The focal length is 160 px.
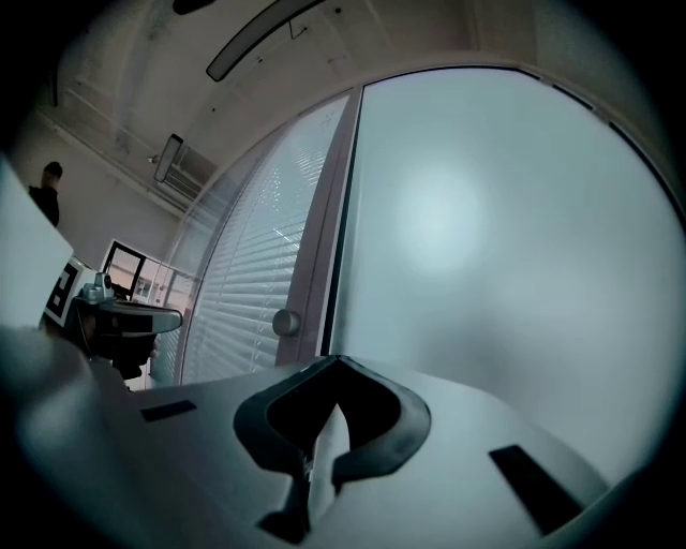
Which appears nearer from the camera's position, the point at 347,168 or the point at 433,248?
the point at 433,248

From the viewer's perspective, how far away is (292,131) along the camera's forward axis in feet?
1.95

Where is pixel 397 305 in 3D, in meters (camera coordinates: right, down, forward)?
(0.059, 0.033, 0.168)

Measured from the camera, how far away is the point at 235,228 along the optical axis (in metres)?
0.41

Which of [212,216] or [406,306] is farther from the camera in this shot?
[212,216]

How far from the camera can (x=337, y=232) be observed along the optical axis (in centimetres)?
20.4

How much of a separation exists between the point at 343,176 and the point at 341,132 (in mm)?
213

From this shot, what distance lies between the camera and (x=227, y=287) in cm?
31.8

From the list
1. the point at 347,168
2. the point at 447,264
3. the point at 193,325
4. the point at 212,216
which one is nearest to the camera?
the point at 447,264

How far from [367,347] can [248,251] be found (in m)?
0.31

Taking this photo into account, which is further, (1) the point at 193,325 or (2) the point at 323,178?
(1) the point at 193,325

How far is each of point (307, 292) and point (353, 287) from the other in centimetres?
5.5

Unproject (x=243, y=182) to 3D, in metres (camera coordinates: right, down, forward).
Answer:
(-0.387, -0.361, 0.532)

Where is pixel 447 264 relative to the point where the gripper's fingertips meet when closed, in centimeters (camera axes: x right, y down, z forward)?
(11.9, -6.4, 4.9)

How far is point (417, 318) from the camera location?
0.15 meters

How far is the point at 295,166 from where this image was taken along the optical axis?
381mm

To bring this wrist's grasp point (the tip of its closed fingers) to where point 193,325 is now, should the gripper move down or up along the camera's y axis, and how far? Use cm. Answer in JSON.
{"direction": "down", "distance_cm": 8.5}

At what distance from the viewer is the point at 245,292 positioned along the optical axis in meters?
0.28

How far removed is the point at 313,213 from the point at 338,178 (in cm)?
7.7

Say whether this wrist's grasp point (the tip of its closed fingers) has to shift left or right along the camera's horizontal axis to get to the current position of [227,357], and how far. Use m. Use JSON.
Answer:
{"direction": "left", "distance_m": 0.205}

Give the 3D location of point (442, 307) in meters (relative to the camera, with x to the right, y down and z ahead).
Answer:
(0.099, 0.032, 0.146)

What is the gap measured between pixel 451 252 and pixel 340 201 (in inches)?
6.28

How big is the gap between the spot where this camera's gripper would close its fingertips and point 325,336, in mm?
70

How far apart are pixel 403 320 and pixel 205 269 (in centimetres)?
52.5

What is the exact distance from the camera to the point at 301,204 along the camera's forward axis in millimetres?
291

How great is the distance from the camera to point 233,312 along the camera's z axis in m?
0.28

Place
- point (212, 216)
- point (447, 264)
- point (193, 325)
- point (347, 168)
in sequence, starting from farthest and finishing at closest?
point (212, 216)
point (193, 325)
point (347, 168)
point (447, 264)
